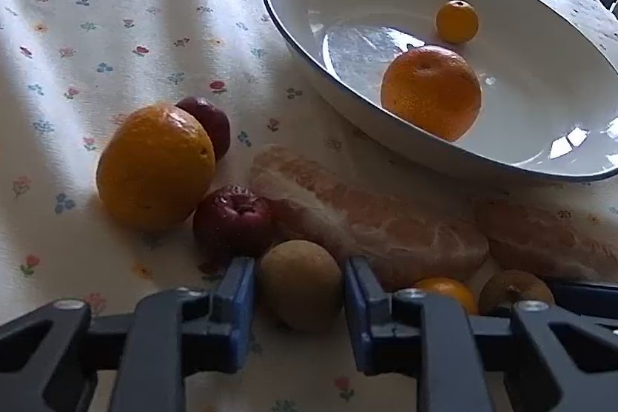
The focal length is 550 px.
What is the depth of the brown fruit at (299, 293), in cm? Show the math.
Actual span ≈ 2.8 cm
Edges: (299, 240), (299, 333)
Apparent span = 333 − 240 = 93 px
Depth = focal length × actual span ÷ apparent span = 550 × 2.8 ÷ 93 = 16.6 cm
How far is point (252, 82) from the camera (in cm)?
24.8
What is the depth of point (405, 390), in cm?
15.5
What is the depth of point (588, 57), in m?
0.297
